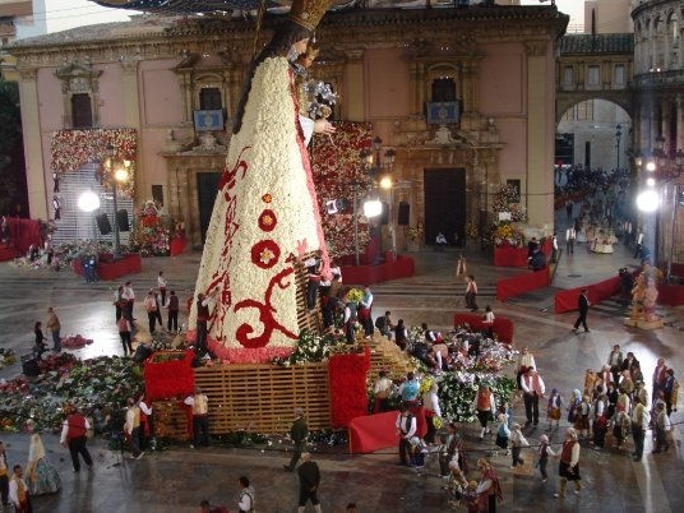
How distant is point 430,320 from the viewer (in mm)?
25484

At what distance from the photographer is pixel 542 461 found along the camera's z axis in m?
14.9

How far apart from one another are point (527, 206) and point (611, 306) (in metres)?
8.05

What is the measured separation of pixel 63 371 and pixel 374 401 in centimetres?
799

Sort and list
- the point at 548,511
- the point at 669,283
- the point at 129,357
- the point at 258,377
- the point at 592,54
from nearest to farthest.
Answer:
the point at 548,511 < the point at 258,377 < the point at 129,357 < the point at 669,283 < the point at 592,54

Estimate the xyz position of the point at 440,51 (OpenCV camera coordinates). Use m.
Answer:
(3.78, -7.83, 33.75)

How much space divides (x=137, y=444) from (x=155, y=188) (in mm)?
22725

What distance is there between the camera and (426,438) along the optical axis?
16.2 meters

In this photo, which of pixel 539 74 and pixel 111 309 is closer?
pixel 111 309

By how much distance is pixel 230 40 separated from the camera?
3566 centimetres

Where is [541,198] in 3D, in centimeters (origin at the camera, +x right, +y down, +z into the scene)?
(767, -223, 3394)

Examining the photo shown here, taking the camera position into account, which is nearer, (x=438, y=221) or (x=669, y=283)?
(x=669, y=283)

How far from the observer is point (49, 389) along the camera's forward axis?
1972cm

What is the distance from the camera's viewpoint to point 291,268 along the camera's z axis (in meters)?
17.3

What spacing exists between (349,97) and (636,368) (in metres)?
19.8

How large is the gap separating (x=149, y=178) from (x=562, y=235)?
63.1 ft

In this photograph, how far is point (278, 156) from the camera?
17469 millimetres

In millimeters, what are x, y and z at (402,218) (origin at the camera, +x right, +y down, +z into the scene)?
(2282, -1417, 33250)

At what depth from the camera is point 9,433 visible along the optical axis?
1802 centimetres

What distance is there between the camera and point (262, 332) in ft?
56.3

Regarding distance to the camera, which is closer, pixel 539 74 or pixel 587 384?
pixel 587 384

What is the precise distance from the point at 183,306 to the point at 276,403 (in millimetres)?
11671

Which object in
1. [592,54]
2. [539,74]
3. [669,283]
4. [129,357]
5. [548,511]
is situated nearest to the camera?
[548,511]
